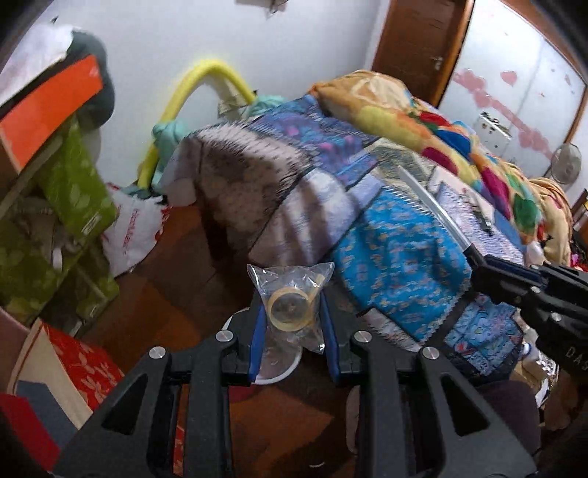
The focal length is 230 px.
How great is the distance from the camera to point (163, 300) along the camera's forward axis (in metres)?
0.656

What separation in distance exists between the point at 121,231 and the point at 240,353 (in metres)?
0.796

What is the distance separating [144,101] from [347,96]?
2.675 ft

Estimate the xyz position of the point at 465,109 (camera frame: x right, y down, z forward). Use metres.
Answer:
(1.653, -1.248, 1.453)

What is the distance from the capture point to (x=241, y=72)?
100.8cm

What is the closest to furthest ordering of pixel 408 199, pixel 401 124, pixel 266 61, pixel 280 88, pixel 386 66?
pixel 408 199 → pixel 401 124 → pixel 266 61 → pixel 280 88 → pixel 386 66

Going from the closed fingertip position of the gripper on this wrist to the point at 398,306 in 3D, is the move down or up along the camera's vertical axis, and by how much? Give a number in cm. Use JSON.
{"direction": "down", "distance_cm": 8.4}

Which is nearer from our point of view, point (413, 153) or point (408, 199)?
point (408, 199)

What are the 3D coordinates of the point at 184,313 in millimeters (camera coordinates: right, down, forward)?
(-362, 248, 647)

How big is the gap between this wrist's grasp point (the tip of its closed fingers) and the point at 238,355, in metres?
0.063

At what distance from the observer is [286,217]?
35.8cm

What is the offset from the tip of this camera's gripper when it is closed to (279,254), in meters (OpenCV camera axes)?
(-0.027, -0.005, 0.256)

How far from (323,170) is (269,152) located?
9.6cm

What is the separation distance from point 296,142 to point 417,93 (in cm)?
279.7

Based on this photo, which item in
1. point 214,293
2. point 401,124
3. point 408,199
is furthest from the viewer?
point 214,293

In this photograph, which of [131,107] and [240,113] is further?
[240,113]

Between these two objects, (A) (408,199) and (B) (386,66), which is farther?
(B) (386,66)

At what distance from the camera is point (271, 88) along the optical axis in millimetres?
1302

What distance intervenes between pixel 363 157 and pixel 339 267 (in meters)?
0.274

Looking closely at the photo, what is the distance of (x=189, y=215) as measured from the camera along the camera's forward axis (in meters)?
0.891

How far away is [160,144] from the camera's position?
0.728 m

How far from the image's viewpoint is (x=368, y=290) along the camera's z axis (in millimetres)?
349

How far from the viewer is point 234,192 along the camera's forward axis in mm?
417

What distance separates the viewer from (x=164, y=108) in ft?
2.513

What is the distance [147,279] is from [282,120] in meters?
0.695

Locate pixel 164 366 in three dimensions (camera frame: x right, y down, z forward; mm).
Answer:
(-43, 43, 56)

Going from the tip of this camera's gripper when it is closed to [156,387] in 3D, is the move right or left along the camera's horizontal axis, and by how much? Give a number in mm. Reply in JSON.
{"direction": "left", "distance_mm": 42}
